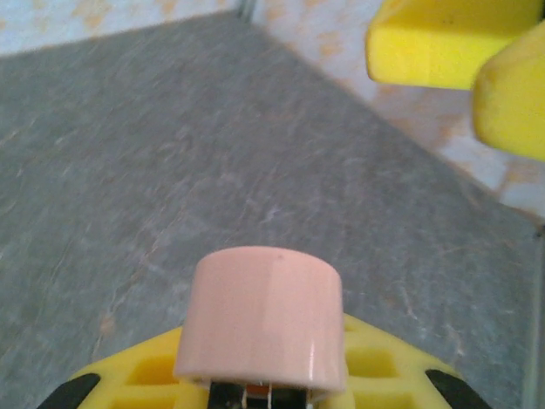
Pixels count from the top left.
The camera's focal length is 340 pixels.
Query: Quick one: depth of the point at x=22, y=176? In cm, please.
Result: 32.2 centimeters.
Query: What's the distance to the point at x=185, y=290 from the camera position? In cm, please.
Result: 31.1 centimeters.
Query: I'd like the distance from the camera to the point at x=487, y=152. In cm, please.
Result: 62.3 centimeters.
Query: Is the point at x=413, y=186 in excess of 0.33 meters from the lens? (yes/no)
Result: Yes.
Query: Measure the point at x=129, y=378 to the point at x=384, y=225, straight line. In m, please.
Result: 0.435 meters.
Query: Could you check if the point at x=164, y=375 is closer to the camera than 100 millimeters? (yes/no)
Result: Yes.
